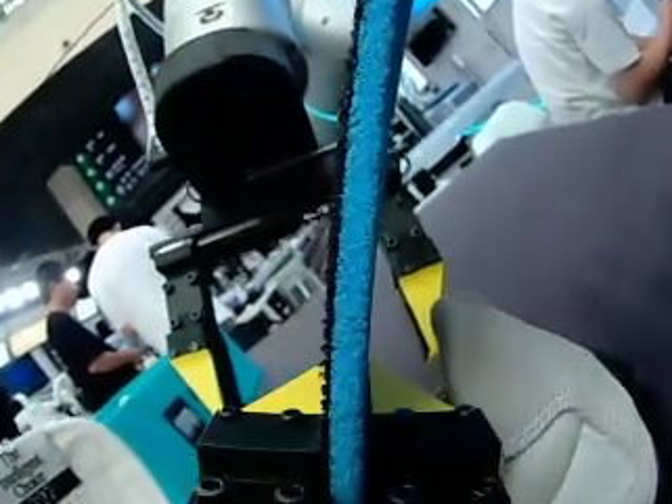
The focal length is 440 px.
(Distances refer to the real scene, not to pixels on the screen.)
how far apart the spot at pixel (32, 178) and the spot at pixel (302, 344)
639.8 centimetres
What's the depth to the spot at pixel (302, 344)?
75.9 centimetres
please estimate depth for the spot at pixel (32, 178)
530.0 centimetres
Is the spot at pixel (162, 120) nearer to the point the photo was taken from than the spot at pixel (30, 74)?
yes
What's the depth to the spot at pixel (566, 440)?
8.7 centimetres
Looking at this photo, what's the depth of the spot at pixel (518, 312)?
32.1 centimetres
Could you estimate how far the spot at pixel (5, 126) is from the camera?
444.9 centimetres
